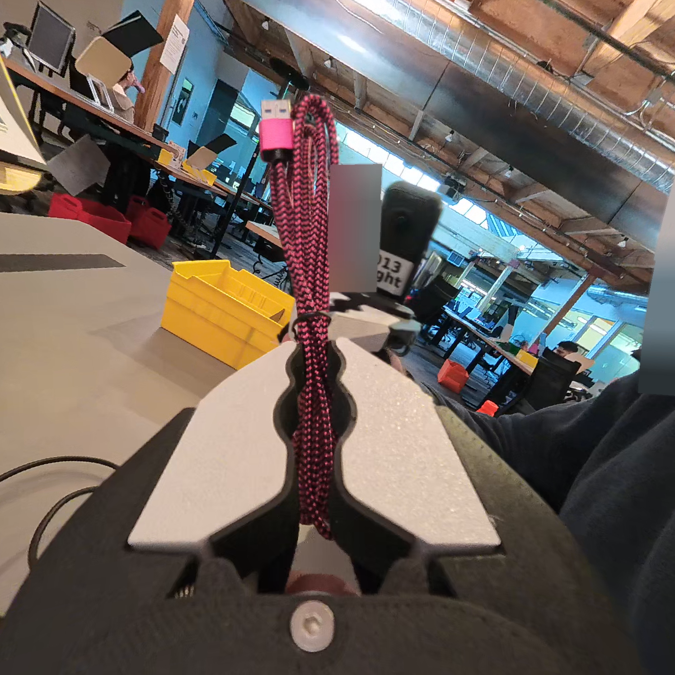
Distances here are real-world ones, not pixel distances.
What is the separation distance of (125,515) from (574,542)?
81 millimetres

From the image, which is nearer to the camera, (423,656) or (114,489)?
(423,656)

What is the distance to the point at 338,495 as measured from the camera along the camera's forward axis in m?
0.069

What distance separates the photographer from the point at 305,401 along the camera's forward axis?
0.130 meters

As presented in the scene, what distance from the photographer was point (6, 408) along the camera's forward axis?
28.0 centimetres

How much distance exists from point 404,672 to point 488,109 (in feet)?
15.415

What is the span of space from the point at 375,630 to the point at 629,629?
0.285m

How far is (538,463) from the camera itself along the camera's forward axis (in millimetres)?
403

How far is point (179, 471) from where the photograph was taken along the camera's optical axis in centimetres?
7.2

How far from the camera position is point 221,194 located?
12.911 feet

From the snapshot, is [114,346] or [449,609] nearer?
[449,609]

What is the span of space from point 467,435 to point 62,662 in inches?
3.22

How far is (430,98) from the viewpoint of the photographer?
13.352 feet

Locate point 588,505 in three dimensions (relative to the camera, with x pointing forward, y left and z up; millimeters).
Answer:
(307, -210, -145)

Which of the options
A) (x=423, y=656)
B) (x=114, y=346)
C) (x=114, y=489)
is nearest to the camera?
(x=423, y=656)

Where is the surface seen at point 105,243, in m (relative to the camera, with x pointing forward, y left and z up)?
(0.747, 0.482, 0.184)

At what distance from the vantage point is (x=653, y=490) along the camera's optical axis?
0.278 m

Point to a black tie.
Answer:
(310,317)
